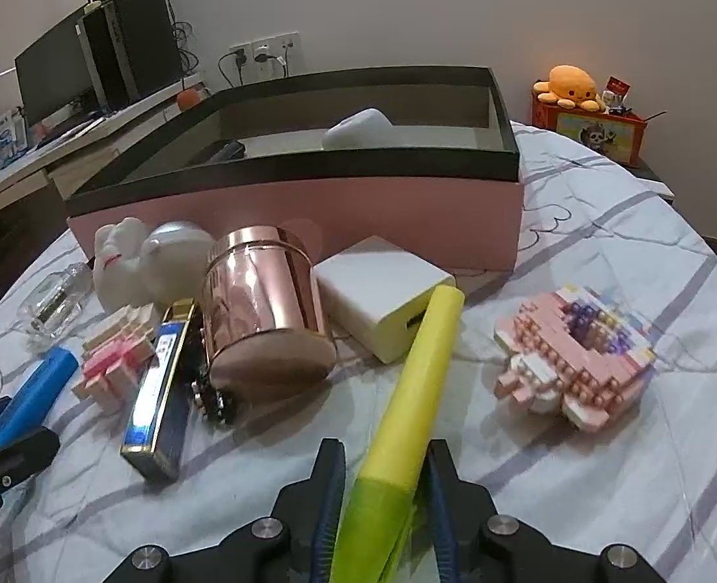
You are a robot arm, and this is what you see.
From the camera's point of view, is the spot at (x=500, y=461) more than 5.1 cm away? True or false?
true
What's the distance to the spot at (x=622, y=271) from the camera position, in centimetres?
Roughly 16.6 cm from the viewpoint.
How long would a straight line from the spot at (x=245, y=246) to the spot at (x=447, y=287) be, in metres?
About 0.074 m, straight-line.
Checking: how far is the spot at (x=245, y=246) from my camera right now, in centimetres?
The camera is 14.1 cm from the spot at (x=245, y=246).
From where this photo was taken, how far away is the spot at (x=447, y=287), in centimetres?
Looks like 14.1 cm.
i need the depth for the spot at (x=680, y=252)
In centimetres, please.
17.4 cm from the camera.
